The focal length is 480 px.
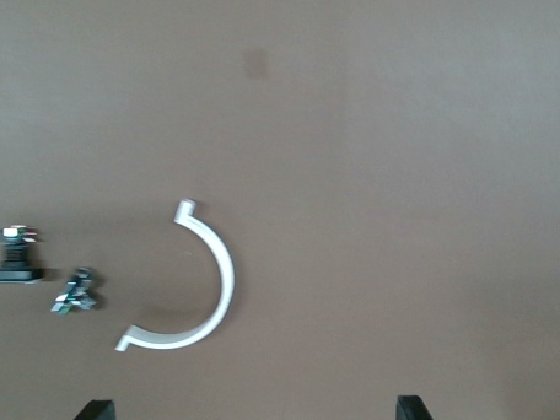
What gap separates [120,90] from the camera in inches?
20.56

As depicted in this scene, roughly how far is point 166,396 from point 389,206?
13.90 inches

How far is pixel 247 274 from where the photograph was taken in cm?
55.3

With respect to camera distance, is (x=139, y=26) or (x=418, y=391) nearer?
(x=139, y=26)

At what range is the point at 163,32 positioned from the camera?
51.3 centimetres

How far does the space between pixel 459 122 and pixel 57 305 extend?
498 mm

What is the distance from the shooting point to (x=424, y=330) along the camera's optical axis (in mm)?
563

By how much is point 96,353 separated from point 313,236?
0.972ft

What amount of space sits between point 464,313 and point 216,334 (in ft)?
0.976

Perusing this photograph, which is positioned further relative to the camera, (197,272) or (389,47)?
(197,272)

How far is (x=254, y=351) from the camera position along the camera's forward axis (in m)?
0.567

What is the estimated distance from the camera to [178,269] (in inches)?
21.71

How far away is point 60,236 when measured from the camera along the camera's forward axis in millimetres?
546

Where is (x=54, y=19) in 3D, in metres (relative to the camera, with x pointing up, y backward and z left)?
(0.201, -0.512, 0.238)

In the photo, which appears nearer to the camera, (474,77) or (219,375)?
(474,77)

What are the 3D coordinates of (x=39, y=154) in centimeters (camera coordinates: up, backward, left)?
(6.2, -53.3, 26.6)

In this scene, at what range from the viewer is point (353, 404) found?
577 mm

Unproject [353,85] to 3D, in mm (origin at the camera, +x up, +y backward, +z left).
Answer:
(135, -520, -79)

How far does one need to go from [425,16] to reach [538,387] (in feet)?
1.514

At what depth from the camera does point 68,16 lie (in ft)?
1.677

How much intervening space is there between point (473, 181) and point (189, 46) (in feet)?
1.136
